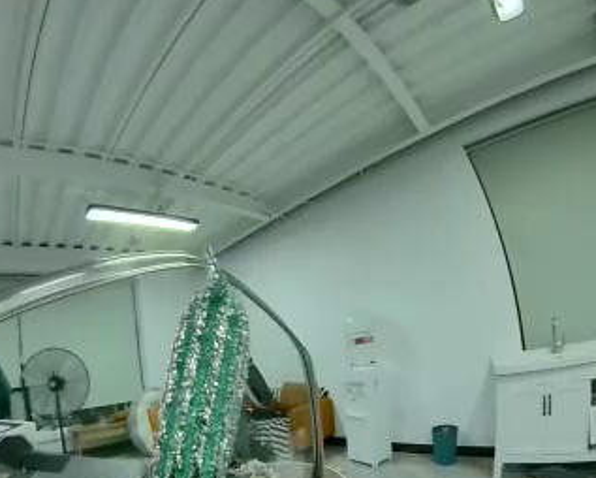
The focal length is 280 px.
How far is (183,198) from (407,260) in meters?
2.218

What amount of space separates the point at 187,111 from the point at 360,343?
2.402 m

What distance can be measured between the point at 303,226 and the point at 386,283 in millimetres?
1207

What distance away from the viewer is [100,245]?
345.5cm

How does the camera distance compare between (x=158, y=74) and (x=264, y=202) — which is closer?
(x=158, y=74)

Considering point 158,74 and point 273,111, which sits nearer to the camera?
point 158,74

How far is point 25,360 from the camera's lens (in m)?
2.263

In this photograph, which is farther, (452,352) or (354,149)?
(354,149)

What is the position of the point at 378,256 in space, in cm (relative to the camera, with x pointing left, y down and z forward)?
(-80.0, 15.5, 298.9)

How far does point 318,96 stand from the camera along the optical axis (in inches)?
94.47

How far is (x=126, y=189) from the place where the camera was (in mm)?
2331

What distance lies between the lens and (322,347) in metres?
3.107

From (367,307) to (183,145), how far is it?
2292mm

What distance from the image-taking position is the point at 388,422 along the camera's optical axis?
92.00 inches

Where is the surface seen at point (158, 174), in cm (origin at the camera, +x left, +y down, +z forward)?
(127.7, -69.6, 261.0)

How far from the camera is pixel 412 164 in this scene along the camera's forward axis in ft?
9.742

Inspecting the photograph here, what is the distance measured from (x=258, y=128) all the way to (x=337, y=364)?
241.2cm

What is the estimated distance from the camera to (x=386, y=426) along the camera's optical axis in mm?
2305

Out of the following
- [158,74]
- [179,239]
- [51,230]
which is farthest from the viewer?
[179,239]

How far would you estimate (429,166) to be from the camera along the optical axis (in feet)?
9.416

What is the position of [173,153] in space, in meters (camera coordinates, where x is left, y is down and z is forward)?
(1.044, -0.822, 2.465)

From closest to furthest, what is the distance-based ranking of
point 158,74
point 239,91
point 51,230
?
1. point 158,74
2. point 239,91
3. point 51,230

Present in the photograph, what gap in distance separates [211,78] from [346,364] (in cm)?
257.1
